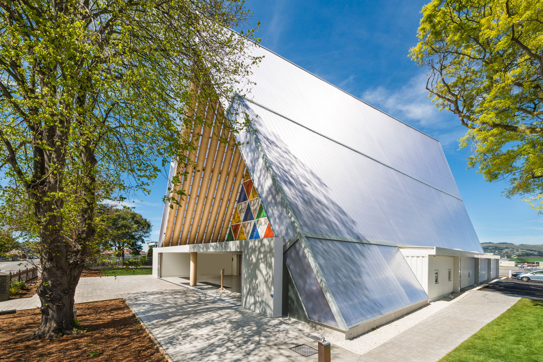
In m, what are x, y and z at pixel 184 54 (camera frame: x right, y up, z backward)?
(-2.34, 3.41, -7.04)

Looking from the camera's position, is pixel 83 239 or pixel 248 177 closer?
pixel 83 239

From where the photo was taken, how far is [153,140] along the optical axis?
7211 mm

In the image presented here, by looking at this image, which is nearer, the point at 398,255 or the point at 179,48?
the point at 179,48

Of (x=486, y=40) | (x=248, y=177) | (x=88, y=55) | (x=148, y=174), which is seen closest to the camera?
(x=88, y=55)

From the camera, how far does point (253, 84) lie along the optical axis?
40.5ft

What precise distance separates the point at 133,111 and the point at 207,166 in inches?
286

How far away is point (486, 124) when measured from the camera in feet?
34.9

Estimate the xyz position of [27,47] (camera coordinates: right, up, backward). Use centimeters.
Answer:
(-457, 251, -490)

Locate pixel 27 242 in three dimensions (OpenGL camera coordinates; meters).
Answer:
(-6.33, -1.60, -6.77)

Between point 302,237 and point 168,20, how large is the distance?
714 cm

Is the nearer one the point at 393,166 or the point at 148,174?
the point at 148,174

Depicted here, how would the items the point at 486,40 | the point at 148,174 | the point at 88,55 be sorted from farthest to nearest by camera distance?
the point at 486,40, the point at 148,174, the point at 88,55

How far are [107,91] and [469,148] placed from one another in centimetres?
1410

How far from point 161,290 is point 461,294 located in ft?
54.4

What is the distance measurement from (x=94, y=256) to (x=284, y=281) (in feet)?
19.1

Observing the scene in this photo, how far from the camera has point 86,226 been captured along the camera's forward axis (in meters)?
7.25

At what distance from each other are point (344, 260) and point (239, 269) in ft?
52.0

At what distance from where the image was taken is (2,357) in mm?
5754

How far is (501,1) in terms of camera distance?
8477 millimetres

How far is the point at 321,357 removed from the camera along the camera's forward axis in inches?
181

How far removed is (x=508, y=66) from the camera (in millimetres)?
10352

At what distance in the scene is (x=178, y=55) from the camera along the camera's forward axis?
6965 mm
